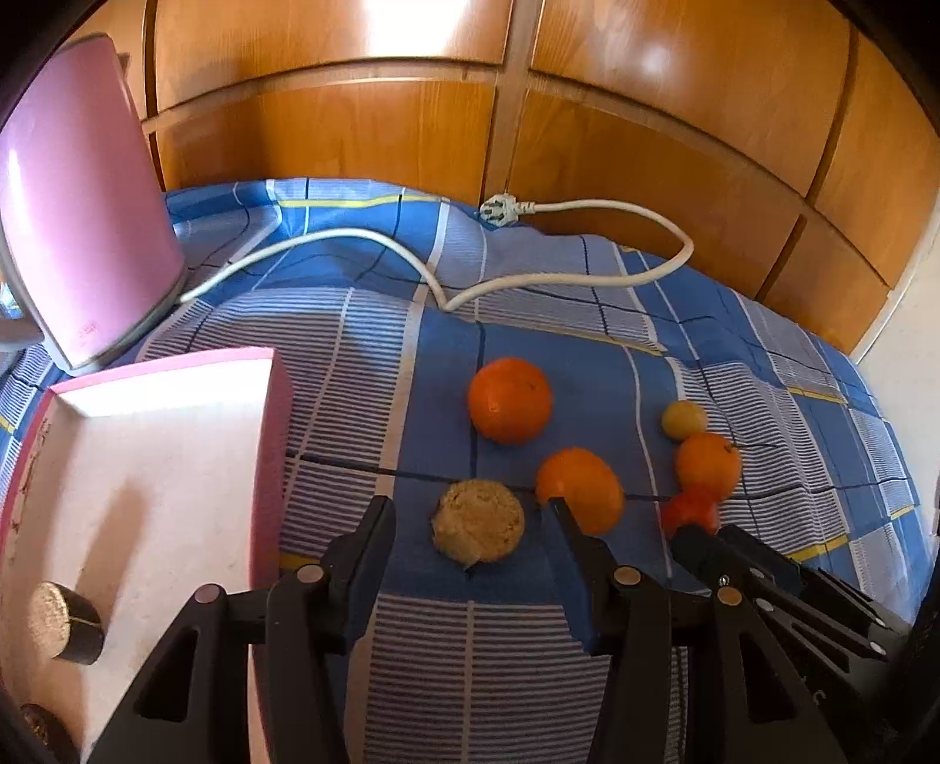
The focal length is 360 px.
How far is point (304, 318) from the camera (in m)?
0.19
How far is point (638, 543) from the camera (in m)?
0.15
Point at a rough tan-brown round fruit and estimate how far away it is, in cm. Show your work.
Location: (477, 523)
Edges: (433, 531), (523, 511)
Size in the image = sqrt((523 - 433)^2 + (531 - 511)^2) = 92 px
Real size ≈ 3.3 cm
Distance from the camera = focal length * real size / size in the image = 360 * 3.3 / 92 = 12.9 cm
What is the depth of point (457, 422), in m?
0.17
